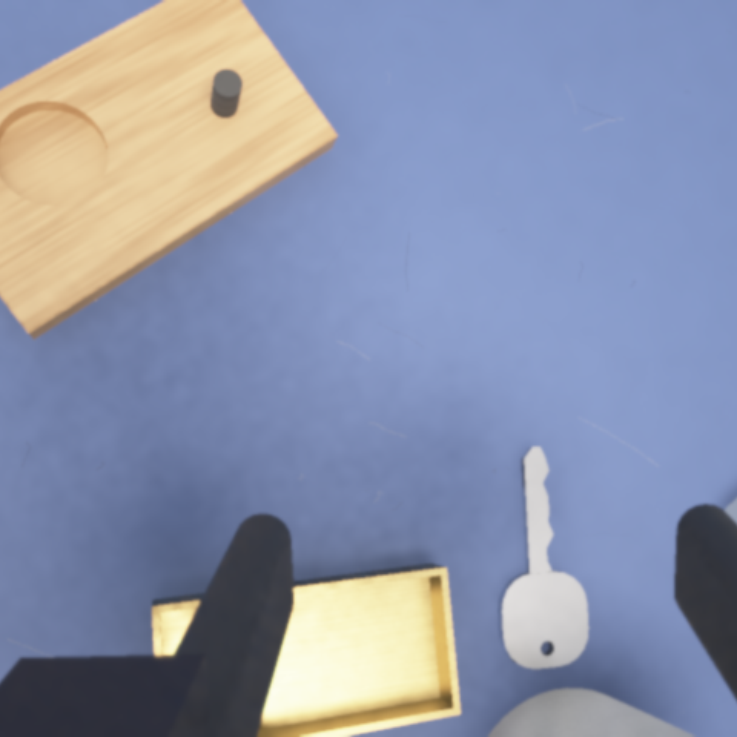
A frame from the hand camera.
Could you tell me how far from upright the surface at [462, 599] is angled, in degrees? 90
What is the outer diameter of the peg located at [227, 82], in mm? 7
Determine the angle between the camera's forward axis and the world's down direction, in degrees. 15
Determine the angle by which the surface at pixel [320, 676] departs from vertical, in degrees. 90
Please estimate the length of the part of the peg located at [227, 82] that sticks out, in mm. 13
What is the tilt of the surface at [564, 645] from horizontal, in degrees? 0
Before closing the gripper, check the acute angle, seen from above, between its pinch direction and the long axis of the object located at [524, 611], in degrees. 89
